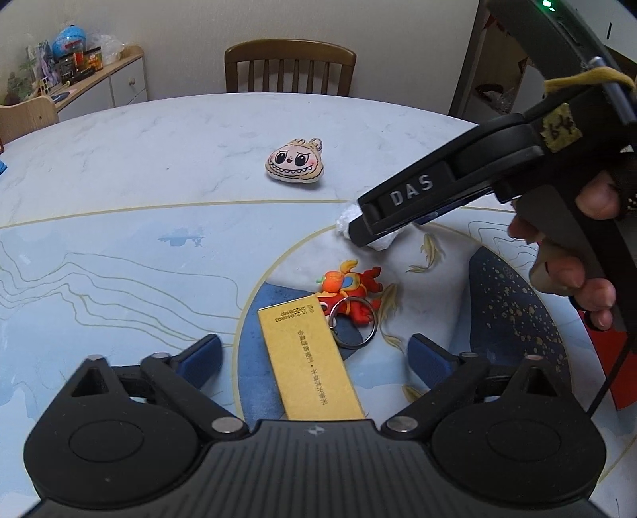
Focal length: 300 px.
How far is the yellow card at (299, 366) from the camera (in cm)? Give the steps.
Actual size ≈ 3.1 cm
Endpoints: (274, 375), (340, 354)
Size in the image = √((340 − 274)² + (375 − 354)²) = 69 px
Depth = focal length × actual size ÷ size in the image = 300 × 3.1 ÷ 69 = 13.5 cm
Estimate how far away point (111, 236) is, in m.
0.204
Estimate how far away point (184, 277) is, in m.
0.188
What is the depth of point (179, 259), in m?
0.197
